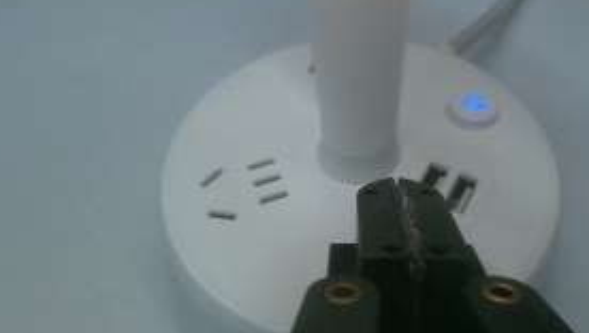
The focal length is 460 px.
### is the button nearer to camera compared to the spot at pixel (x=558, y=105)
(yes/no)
yes

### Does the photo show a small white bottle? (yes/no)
no

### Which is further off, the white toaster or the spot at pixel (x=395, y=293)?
There isn't a white toaster in this view.

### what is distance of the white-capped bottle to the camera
I can't find the white-capped bottle in this picture.

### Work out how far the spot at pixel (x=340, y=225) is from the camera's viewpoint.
Roughly 120 mm from the viewpoint.

